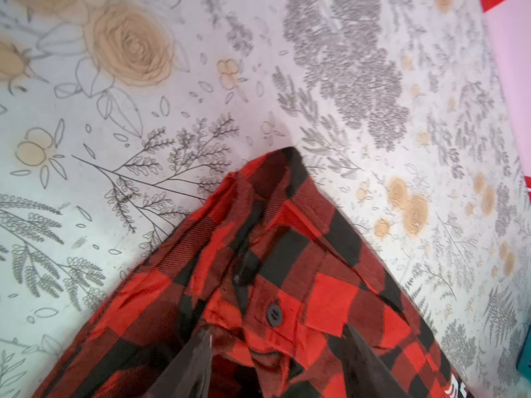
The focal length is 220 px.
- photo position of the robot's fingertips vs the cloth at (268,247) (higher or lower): lower
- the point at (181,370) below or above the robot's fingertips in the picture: below
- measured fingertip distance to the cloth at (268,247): 0.06 m
